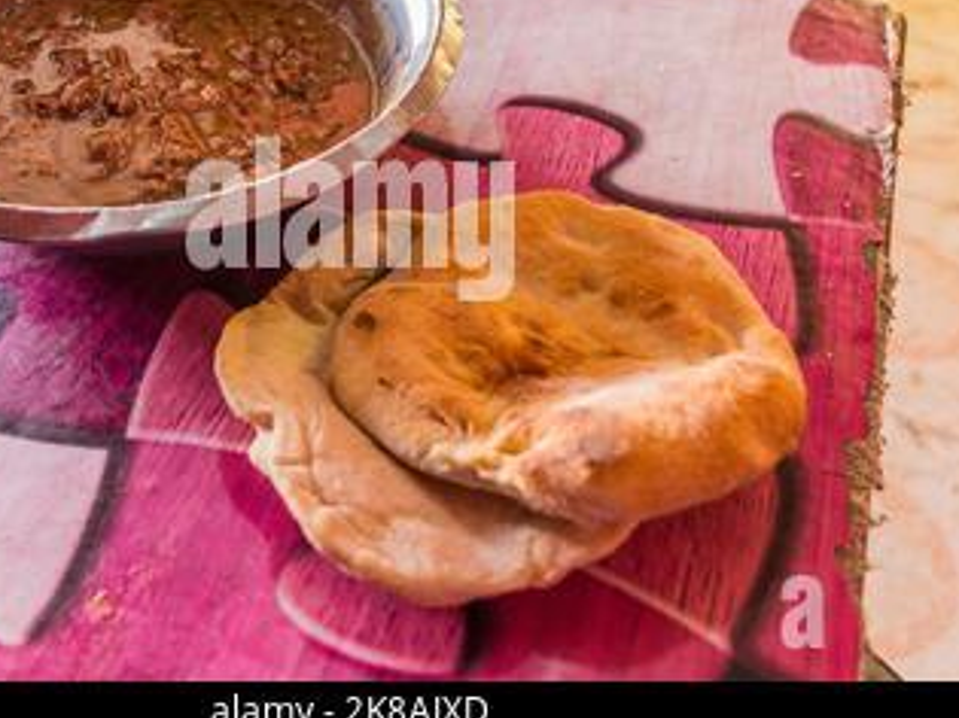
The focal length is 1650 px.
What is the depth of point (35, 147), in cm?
55.7
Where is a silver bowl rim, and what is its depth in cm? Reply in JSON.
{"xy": [111, 217], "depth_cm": 48.2}
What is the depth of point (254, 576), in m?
0.467
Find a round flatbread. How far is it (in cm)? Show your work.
Location: (576, 369)
Opposite edges: (333, 351), (802, 381)
Apparent size = √((802 − 333)² + (381 − 351)²) = 470 px
Physical size ≈ 13.7 cm
Distance from the camera = focal length × physical size ÷ apparent size = 1650 × 13.7 ÷ 470 = 48.1 cm
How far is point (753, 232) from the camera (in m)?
0.574
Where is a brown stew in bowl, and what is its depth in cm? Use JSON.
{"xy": [123, 89], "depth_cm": 57.7}
